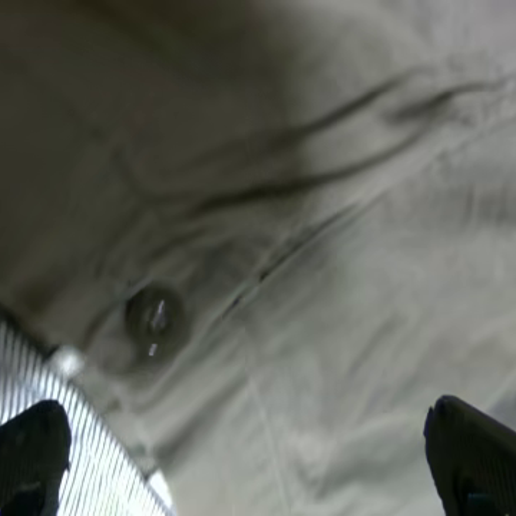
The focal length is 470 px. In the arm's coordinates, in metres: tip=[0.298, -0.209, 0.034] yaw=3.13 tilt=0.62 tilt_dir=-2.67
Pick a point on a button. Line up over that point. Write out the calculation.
Button: pixel (154, 316)
Going straight down, the gripper lands at: (164, 356)
Error right in the image ≈ -0.003 m
Error up in the image ≈ 0.013 m
Image right, in the arm's axes = (cos(yaw), sin(yaw)) = (cos(3.13), sin(3.13)) = (-1.000, 0.012)
Image up, in the arm's axes = (-sin(yaw), cos(yaw)) = (-0.012, -1.000)
Move = error right × image right + error up × image up = -0.003 × (-1.000, 0.012) + 0.013 × (-0.012, -1.000) = (0.003, -0.013) m
Target = tip + move = (0.298, -0.209) + (0.003, -0.013) = (0.301, -0.222) m
Distance to move = √(0.003² + (-0.013)²) = 0.013 m
Lined up before the move (within 0.02 m)? 0.013 < 0.02, so yes
